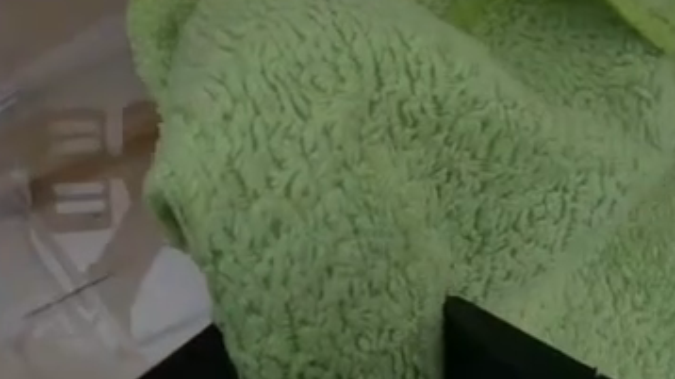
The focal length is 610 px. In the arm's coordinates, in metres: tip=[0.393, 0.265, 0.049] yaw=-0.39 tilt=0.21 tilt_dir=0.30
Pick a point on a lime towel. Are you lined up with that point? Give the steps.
Lime towel: at (457, 204)
Going straight down, the gripper lands at: (364, 333)
Gap right in the image ≈ 0.018 m
Gap up in the image ≈ 0.022 m
Image right, in the arm's axes = (cos(yaw), sin(yaw)) = (cos(-0.39), sin(-0.39)) = (0.925, -0.380)
Image up, in the arm's axes = (-sin(yaw), cos(yaw)) = (0.380, 0.925)
Move = gap right · image right + gap up · image up = 0.018 · (0.925, -0.380) + 0.022 · (0.380, 0.925) = (0.025, 0.014) m
Goal = tip + move = (0.393, 0.265) + (0.025, 0.014) = (0.418, 0.279) m
Distance to move = √(0.025² + 0.014²) = 0.029 m
Lined up (within 0.02 m)? 0.029 ≥ 0.02, so no
